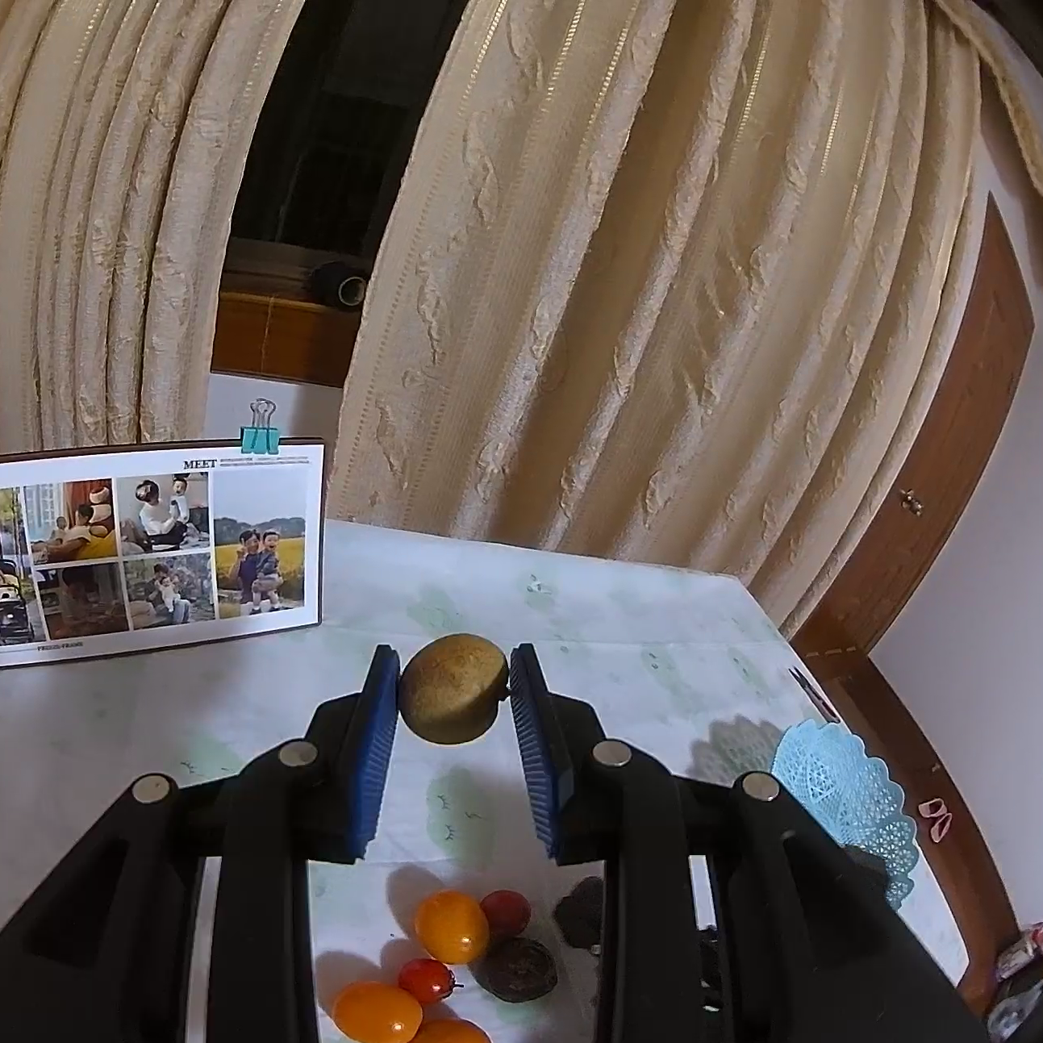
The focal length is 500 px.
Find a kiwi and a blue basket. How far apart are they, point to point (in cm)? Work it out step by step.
Kiwi: pixel (452, 682), depth ~ 10.9 cm
Blue basket: pixel (824, 766), depth ~ 34.2 cm
Offset across the image ~ 40.9 cm
Depth offset = 34.2 - 10.9 = 23.3 cm
Straight-line distance = sqrt(offset across the image**2 + depth offset**2) = sqrt(40.9**2 + 23.3**2) = 47.1 cm
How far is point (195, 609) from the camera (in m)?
0.310
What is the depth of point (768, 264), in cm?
51.4
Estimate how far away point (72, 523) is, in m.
0.241
